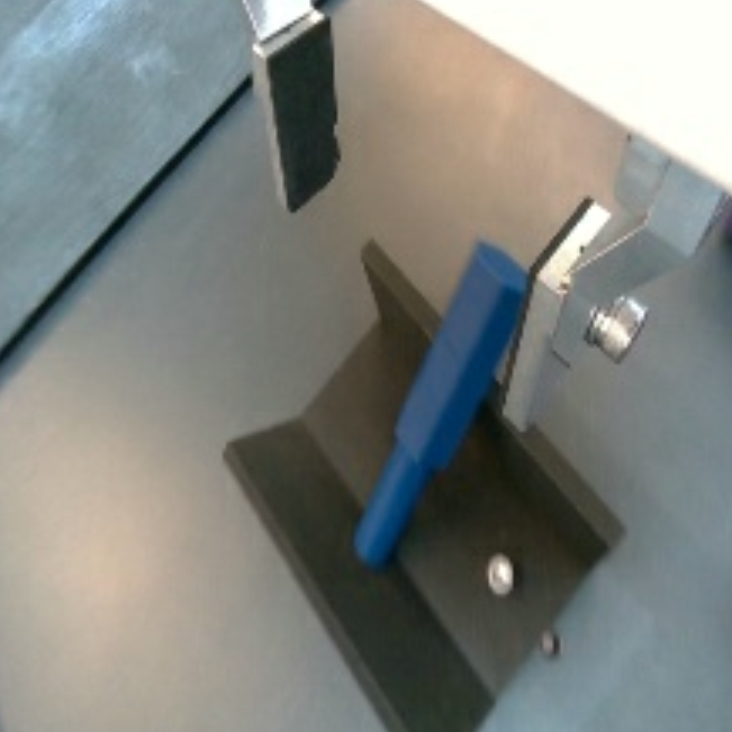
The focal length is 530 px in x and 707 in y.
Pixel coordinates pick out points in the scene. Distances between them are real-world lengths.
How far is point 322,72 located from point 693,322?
173mm

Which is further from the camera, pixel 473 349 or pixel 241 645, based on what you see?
pixel 241 645

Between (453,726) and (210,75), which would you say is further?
(210,75)

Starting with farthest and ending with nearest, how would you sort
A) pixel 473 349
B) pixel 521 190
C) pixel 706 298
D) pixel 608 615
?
pixel 521 190
pixel 706 298
pixel 608 615
pixel 473 349

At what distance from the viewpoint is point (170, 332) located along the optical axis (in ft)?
0.911

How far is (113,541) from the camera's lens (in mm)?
251

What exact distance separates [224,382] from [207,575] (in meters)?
0.069

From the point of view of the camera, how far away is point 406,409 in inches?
6.97

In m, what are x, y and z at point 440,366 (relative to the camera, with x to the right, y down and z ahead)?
(0.023, 0.000, 0.166)

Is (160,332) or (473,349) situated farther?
(160,332)

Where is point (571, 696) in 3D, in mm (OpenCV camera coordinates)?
(76, 92, 190)

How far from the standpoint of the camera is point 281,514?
0.198 meters

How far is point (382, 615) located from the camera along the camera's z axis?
7.48 inches

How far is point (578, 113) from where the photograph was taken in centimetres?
26.1

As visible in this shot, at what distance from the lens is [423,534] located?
21.2 cm

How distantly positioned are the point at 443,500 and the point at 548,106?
16.1 cm

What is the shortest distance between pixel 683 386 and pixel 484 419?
87mm

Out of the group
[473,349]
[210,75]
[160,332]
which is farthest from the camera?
[210,75]

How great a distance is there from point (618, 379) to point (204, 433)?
0.624 feet

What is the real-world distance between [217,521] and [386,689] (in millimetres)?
106

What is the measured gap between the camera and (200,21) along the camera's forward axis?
0.978ft

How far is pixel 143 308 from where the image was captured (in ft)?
0.938

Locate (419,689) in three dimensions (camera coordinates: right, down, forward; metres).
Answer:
(0.019, 0.083, 0.177)
